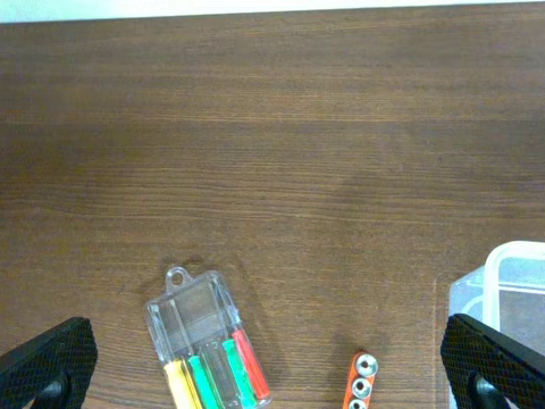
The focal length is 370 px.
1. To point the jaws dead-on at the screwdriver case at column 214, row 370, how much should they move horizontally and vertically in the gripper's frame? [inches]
1.8in to the left, 7.0in down.
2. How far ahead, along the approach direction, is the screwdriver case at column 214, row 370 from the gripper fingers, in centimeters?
13.8cm.
